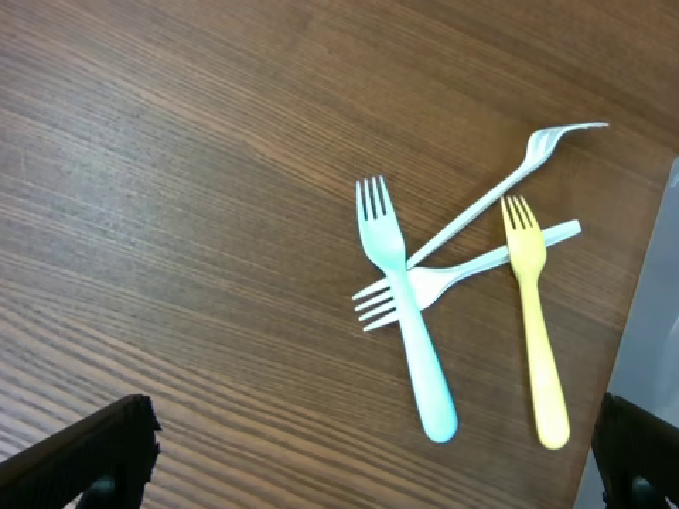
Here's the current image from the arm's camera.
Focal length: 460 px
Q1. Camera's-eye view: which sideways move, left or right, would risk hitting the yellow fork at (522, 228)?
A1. Right.

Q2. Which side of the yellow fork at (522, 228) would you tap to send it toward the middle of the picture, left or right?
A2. Right.

